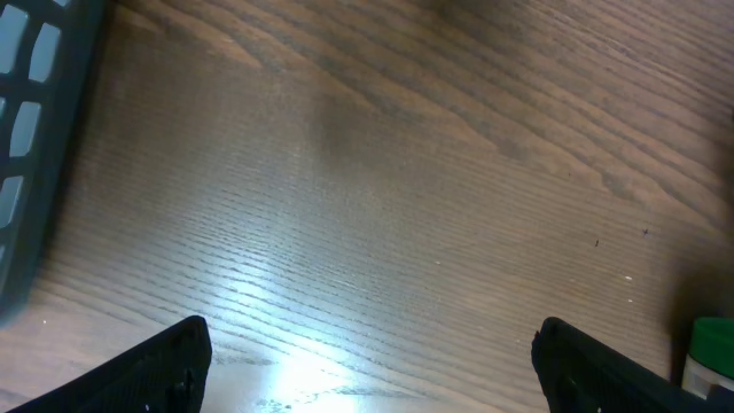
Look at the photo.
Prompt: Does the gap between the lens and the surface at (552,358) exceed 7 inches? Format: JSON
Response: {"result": false}

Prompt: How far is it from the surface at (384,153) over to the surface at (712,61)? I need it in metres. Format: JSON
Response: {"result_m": 0.240}

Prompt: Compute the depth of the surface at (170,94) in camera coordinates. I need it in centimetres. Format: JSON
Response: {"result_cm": 22.5}

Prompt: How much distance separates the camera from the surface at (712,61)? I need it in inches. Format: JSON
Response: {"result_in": 10.2}

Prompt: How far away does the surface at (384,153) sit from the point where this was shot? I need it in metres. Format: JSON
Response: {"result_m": 0.243}

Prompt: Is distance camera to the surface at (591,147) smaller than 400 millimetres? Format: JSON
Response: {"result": true}

